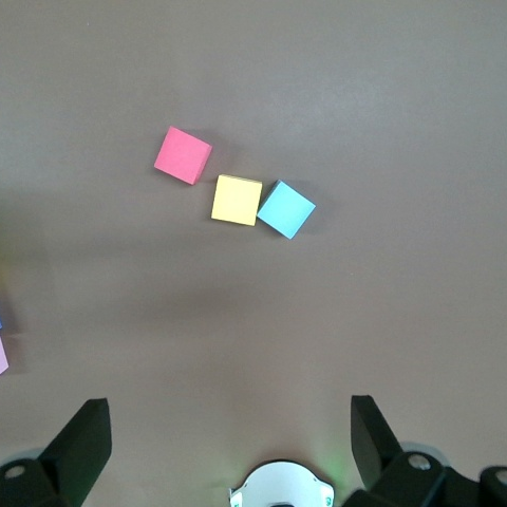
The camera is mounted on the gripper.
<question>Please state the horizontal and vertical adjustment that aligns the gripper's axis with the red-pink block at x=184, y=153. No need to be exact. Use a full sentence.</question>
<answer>To center the red-pink block at x=184, y=153 on the tool axis, the gripper moves 86 millimeters left and 151 millimeters up.</answer>
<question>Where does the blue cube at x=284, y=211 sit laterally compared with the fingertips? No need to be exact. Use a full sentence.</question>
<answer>To be in line with the blue cube at x=284, y=211, the fingertips should slide 52 millimeters right.</answer>
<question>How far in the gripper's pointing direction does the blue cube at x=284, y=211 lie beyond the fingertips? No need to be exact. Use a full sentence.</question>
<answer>Ignoring sideways offset, the blue cube at x=284, y=211 is ahead of the fingertips along the tool axis by 423 millimeters.</answer>
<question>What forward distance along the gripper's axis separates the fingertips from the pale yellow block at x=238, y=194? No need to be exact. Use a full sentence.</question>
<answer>Projected onto the approach axis, the distance from the fingertips to the pale yellow block at x=238, y=194 comes to 419 millimeters.</answer>
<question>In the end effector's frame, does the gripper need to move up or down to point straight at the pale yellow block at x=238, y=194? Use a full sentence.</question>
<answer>In gripper coordinates, the vertical direction toward the pale yellow block at x=238, y=194 is up.</answer>
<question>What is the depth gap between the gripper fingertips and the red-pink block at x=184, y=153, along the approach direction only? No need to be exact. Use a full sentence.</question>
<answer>In the gripper's forward direction, the gap from the tips to the red-pink block at x=184, y=153 measures 414 millimeters.</answer>
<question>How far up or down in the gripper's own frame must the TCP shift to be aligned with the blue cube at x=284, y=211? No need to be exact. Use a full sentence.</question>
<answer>The TCP, moving up or down in the gripper frame to center on the blue cube at x=284, y=211, needs to go 72 millimeters up.</answer>
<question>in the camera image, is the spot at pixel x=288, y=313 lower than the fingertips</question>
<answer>No.</answer>
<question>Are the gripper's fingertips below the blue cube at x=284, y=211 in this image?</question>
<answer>Yes.</answer>
